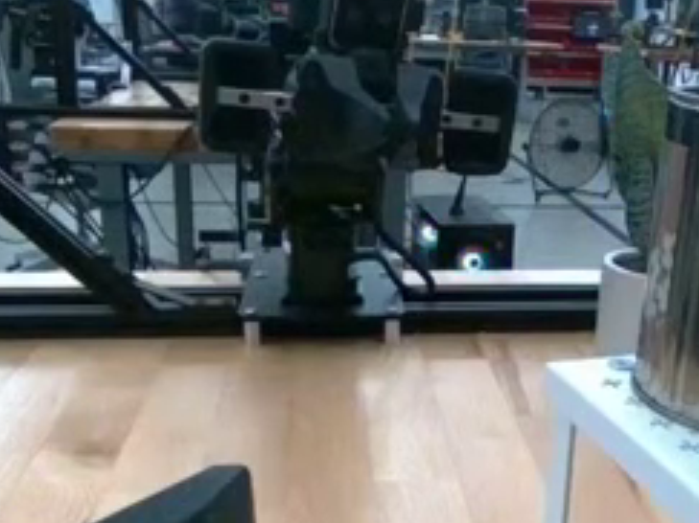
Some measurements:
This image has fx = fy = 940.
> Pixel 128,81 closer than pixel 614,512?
No.
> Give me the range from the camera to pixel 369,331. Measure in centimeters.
74.8 centimeters.
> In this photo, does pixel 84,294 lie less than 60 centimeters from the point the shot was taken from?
No.
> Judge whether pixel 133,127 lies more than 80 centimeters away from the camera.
Yes.
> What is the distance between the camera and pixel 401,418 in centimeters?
59.3 centimeters.
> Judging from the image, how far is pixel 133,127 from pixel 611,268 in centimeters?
145.8 centimeters.
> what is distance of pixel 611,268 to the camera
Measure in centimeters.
66.6 centimeters.
